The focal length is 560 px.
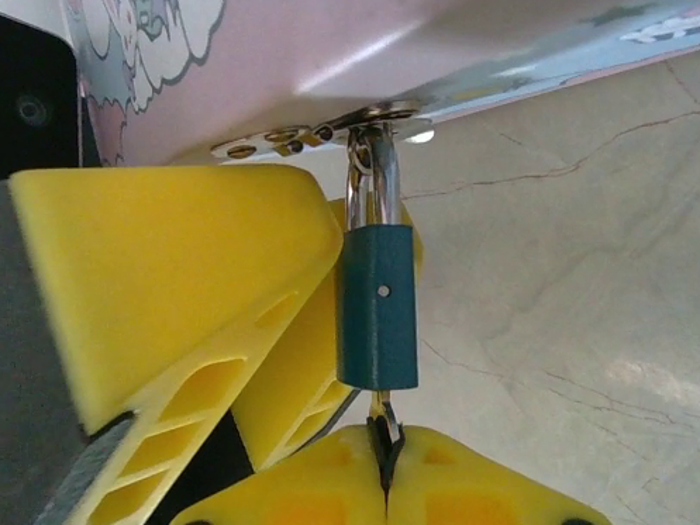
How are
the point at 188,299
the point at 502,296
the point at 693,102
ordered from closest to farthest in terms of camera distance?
the point at 188,299
the point at 693,102
the point at 502,296

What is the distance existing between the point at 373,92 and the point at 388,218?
0.074 feet

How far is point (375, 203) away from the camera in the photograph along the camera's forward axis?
8.5cm

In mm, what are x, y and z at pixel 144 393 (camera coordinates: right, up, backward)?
(-23, -15, -64)

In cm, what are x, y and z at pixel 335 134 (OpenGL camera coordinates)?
(-0.2, 2.1, -8.9)

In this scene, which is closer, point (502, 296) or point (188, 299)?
point (188, 299)

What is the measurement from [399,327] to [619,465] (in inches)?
3.00

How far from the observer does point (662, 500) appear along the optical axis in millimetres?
114

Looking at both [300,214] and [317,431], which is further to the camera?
[317,431]

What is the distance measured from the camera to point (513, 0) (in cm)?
4.5

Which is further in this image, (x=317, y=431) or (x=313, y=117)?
(x=317, y=431)

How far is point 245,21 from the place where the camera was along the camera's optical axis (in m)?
0.066

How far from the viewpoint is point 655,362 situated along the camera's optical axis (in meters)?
0.109

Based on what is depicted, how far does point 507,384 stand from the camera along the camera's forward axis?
0.146 meters

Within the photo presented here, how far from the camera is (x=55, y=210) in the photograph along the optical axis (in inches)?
2.56

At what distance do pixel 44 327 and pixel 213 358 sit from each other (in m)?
0.019

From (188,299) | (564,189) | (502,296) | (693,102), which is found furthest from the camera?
(502,296)

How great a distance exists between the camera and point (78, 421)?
2.43 inches

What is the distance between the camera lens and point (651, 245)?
0.104 m

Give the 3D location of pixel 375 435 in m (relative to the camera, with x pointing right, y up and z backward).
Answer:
(0.004, -0.027, -0.086)

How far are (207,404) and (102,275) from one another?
0.98 inches
